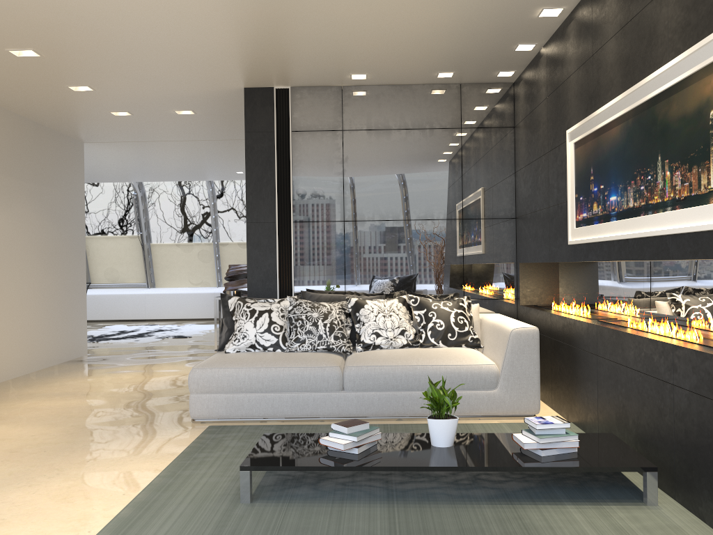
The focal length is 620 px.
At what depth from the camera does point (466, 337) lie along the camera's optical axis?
17.3ft

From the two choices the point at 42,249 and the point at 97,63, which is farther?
the point at 42,249

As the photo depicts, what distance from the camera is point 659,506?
2.89 meters

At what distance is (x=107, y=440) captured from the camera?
13.7 ft

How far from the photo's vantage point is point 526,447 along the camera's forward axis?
3091 mm

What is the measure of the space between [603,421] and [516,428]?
0.64 meters

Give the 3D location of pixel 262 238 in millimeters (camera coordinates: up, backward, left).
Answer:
(280, -5983, 914)

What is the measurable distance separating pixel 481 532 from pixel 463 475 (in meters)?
0.72

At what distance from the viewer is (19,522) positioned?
9.32 ft

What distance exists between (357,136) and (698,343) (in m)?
3.80

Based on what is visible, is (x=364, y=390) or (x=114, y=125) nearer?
(x=364, y=390)

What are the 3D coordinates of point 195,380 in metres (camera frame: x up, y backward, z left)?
(-0.84, -4.59, 1.20)

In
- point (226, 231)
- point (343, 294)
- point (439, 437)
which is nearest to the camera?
point (439, 437)

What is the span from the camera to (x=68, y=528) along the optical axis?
2.77m

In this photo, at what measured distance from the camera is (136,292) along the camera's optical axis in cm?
1369

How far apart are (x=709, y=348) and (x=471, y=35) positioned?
2964mm

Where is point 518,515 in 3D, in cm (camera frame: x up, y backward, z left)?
(-113, -281, -74)

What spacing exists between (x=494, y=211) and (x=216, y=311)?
288 cm

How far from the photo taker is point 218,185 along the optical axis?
1344cm

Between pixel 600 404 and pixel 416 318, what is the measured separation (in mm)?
1861

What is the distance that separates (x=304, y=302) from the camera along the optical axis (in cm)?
528

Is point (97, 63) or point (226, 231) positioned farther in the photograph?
point (226, 231)

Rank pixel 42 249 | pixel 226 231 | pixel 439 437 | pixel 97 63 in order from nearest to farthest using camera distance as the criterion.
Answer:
pixel 439 437 → pixel 97 63 → pixel 42 249 → pixel 226 231
